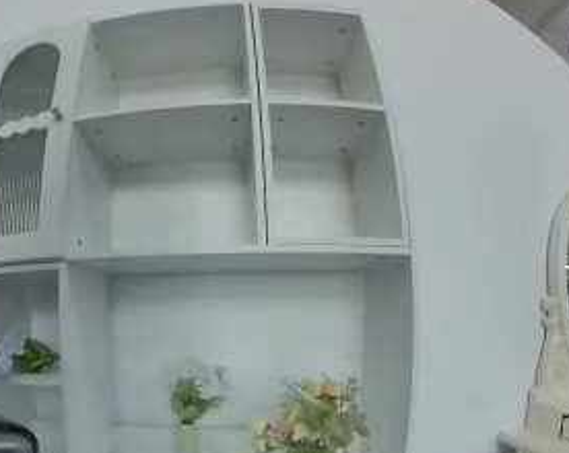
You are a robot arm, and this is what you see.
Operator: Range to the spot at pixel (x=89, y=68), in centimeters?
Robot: Approximately 69.5 cm.
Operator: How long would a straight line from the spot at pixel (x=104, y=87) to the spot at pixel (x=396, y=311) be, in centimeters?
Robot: Approximately 94.0 cm.
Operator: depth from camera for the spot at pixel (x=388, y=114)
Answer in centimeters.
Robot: I'd estimate 71.7 cm.
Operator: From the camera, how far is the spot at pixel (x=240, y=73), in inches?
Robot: Close to 38.6 in.
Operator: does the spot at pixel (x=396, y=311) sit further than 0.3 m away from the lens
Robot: yes
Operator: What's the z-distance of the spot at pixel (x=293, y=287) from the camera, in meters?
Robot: 0.823 m from the camera.
